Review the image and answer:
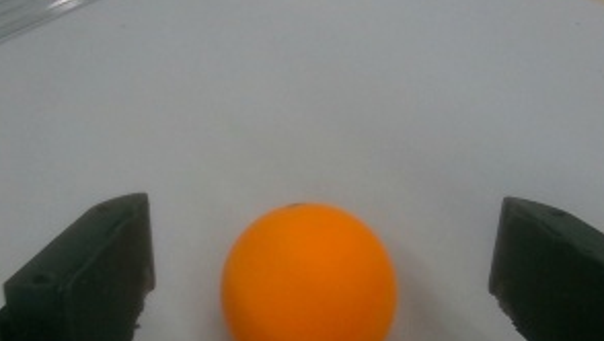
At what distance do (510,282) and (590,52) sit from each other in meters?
0.15

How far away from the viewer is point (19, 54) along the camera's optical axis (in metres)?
0.19

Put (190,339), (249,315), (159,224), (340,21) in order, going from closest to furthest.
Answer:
(249,315), (190,339), (159,224), (340,21)

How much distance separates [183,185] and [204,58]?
2.55 inches

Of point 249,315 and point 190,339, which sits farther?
point 190,339

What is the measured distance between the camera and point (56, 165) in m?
0.15

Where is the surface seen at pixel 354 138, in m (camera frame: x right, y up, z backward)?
(0.019, 0.011, -0.163)

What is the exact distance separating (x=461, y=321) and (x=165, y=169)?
10.5 centimetres

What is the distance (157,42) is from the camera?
19.2 centimetres

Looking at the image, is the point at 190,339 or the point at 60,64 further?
the point at 60,64

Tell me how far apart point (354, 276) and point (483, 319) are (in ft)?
0.18

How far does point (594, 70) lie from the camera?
18.8cm

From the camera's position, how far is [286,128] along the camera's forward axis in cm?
16.6

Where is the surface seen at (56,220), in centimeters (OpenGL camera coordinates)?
(-7.9, -1.6, -13.9)

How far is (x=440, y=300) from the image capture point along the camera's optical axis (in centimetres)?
12.8

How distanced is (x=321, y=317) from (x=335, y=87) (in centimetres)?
10.7

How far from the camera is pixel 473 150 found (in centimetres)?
16.2

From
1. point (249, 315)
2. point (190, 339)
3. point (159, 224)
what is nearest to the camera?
point (249, 315)

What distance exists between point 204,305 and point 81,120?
8.9cm

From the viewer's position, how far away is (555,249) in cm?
7.8

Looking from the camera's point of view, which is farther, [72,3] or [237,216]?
[72,3]

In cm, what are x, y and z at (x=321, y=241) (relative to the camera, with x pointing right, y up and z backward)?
(0.4, -1.5, -9.6)

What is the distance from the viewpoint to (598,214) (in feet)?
0.48
